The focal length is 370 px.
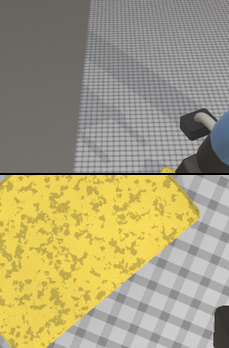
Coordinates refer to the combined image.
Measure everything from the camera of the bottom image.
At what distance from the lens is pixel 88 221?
0.577 feet

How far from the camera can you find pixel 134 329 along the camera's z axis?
8.07 inches

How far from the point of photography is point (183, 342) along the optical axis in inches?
8.08

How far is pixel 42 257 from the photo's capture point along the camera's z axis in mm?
177

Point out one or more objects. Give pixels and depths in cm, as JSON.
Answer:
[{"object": "sponge", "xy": [65, 229], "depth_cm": 17.6}]
